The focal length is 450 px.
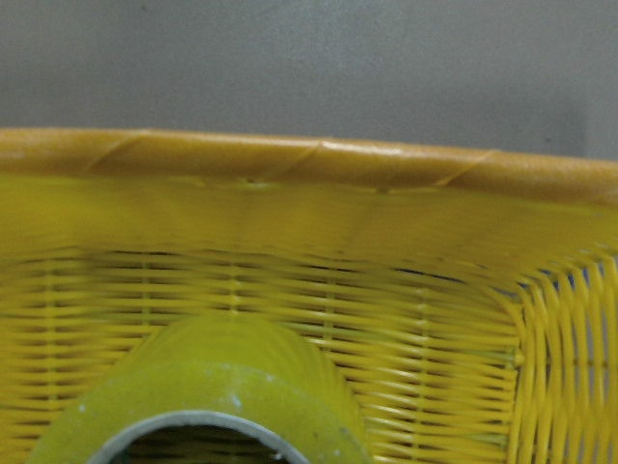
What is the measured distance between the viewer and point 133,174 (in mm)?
113

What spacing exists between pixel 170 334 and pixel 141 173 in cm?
6.6

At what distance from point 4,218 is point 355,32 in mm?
143

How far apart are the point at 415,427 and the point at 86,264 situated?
14.1 centimetres

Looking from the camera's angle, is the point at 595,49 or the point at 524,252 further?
the point at 595,49

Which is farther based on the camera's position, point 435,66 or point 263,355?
point 435,66

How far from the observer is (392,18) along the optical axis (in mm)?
181

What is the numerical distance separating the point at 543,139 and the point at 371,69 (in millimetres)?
78

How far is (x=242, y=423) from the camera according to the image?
12.0 cm

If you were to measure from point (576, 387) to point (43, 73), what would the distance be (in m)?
0.231

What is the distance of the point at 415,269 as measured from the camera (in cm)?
17.1

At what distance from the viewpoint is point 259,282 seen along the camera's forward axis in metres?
0.171

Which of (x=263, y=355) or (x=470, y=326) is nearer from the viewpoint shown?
(x=263, y=355)

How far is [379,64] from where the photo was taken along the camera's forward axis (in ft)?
0.594

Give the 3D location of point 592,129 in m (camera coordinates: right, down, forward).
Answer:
(0.119, -0.043, 0.187)

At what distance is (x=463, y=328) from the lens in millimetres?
176

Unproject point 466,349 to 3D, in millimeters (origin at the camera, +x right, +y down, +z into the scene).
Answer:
(62, 47, 177)

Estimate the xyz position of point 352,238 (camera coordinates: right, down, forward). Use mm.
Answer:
(15, 3, 152)

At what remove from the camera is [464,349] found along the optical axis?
6.96 inches

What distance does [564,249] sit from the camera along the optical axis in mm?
146

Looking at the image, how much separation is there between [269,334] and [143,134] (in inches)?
3.23
